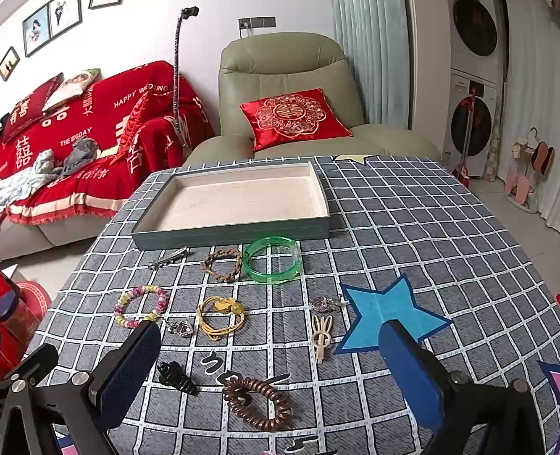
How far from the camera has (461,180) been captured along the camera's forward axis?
141.0cm

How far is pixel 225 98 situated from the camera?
1266 millimetres

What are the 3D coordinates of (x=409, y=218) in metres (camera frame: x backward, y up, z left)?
(-0.382, 0.018, -0.210)

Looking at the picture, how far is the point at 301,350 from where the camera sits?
22.1cm

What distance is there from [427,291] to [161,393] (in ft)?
0.995

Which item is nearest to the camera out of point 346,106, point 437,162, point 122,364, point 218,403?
point 122,364

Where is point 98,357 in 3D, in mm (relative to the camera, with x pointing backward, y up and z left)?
(-209, -142, 203)

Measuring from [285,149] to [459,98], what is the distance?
143.5 centimetres

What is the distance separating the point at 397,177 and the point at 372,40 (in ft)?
3.569

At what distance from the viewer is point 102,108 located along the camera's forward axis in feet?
4.260

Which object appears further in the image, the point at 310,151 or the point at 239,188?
the point at 310,151

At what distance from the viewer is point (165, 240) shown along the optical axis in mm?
348

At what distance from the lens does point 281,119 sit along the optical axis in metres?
1.040

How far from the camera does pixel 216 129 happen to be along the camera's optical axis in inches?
68.22

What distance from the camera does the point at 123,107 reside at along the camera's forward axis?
4.366 feet

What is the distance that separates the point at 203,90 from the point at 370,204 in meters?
1.636

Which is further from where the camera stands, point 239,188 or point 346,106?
point 346,106

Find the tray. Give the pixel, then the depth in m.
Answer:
(230, 231), 0.340 m

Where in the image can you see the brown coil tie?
(258,403)
